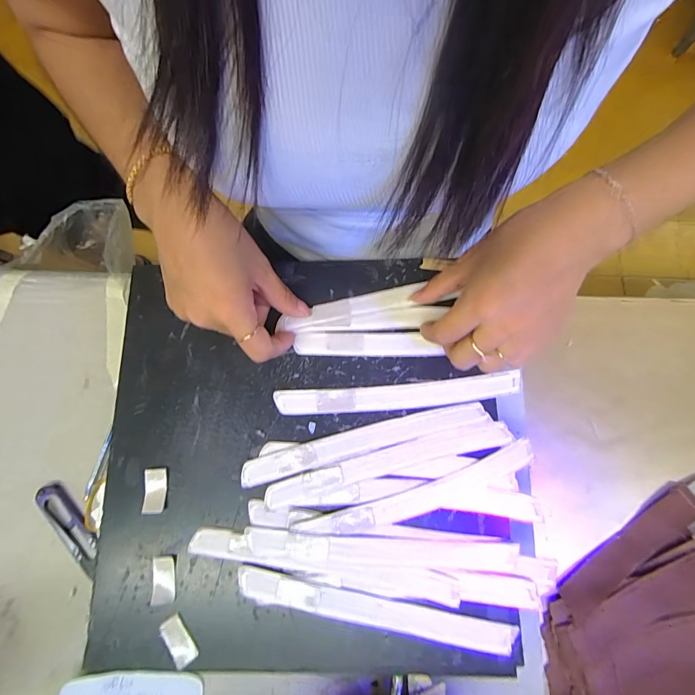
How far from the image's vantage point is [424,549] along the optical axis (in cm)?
26.9

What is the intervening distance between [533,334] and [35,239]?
1.804ft

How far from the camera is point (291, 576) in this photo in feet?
0.871

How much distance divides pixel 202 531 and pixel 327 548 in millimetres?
93

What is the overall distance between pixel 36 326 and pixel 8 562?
208 mm

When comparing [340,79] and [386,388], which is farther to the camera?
[386,388]

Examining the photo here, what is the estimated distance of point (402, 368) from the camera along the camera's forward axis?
0.993 feet

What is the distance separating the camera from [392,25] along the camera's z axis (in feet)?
0.514

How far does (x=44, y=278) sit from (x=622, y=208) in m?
0.490

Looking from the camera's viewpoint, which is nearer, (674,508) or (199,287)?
(199,287)

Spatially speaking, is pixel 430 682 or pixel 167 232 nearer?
pixel 167 232

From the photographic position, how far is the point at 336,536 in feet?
0.874

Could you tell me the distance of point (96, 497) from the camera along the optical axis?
32.1 centimetres

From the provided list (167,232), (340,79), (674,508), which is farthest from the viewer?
(674,508)

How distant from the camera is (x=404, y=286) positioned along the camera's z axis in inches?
12.45

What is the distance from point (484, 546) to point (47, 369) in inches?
16.10

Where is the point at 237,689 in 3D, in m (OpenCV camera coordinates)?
(-0.086, 0.267, 0.291)

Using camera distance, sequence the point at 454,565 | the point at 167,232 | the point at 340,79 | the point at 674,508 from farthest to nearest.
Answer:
the point at 674,508 → the point at 454,565 → the point at 167,232 → the point at 340,79

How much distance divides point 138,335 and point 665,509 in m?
0.464

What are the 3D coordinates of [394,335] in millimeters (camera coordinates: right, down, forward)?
(38, -10, 305)

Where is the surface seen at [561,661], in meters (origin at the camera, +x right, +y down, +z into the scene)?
(0.165, 0.242, 0.287)

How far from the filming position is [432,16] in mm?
151

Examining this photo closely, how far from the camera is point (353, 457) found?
28.3 centimetres
